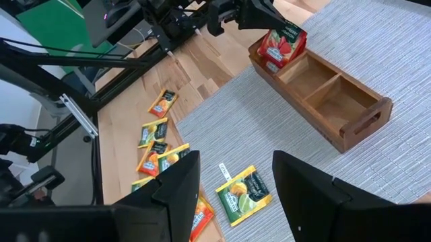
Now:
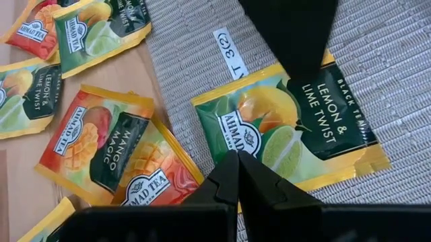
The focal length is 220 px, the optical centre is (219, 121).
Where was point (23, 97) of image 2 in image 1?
hidden
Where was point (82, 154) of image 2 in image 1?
hidden
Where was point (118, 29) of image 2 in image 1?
hidden
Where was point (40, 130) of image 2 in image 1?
hidden
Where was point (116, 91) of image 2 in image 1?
hidden
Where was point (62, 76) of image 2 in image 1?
hidden
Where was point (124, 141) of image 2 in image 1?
hidden
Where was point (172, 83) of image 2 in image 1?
[204, 184]
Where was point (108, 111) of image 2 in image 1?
hidden
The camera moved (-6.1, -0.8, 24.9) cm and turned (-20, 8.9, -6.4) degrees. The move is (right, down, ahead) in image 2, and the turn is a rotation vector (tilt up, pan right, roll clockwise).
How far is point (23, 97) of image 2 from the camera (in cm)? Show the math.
Same point in image 1: hidden, so can't triangulate
Depth ≈ 16.7 cm
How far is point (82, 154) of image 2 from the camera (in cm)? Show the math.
Same point in image 1: hidden, so can't triangulate
Depth ≈ 13.1 cm
